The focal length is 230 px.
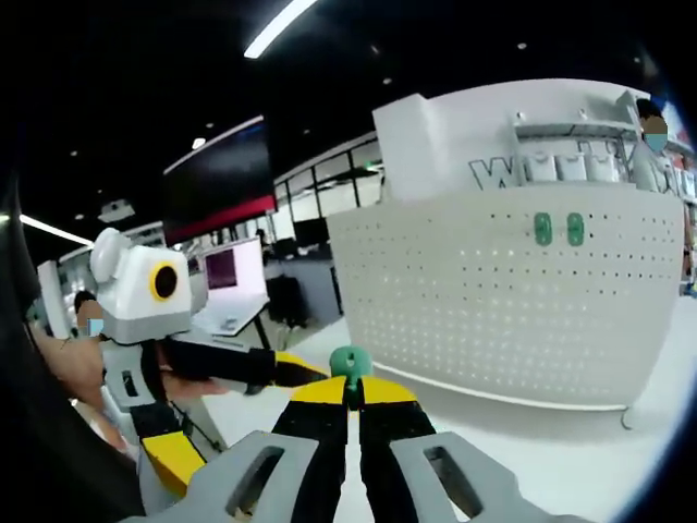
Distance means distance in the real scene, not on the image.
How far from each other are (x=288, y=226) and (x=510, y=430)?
5563 mm

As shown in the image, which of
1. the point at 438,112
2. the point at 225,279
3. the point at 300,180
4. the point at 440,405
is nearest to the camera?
the point at 440,405

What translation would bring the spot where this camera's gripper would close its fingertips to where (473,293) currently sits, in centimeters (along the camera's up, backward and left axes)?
(1.7, -20.1, -17.9)

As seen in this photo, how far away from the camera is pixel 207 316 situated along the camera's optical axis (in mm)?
755

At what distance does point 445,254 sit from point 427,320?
132 millimetres

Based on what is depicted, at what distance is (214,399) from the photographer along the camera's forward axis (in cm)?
44.6

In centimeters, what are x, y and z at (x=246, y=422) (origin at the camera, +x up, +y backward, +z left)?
(-32.6, -37.6, 22.5)

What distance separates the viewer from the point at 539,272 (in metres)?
0.246

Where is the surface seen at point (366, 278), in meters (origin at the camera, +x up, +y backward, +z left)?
(-0.018, -0.478, -0.029)

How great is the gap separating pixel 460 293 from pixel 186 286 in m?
0.363

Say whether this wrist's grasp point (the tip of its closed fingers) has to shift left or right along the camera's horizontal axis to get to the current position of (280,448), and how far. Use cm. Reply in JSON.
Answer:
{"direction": "left", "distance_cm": 3.2}

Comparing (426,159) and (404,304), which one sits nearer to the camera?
(404,304)

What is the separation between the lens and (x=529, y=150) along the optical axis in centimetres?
168.2

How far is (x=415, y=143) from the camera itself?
2.431 m

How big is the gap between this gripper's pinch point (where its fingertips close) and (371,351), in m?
0.431

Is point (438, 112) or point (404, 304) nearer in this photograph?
point (404, 304)

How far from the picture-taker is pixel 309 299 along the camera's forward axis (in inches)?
108.03

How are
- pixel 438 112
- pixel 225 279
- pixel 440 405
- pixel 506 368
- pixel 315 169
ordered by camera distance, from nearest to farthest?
pixel 506 368
pixel 440 405
pixel 225 279
pixel 438 112
pixel 315 169

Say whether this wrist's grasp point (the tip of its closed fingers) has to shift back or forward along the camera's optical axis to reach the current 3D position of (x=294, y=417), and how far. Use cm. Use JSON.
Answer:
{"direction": "back", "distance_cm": 6.2}

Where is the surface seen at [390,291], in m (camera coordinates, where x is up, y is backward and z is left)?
(-0.043, -0.443, -0.074)

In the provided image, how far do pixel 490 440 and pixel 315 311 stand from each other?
102.88 inches

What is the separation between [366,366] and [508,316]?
28.8 centimetres

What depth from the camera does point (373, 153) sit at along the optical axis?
367.0cm

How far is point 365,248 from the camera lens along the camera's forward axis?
18.01 inches

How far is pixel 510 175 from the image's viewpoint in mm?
2002

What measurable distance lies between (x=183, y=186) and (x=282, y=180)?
5102 mm
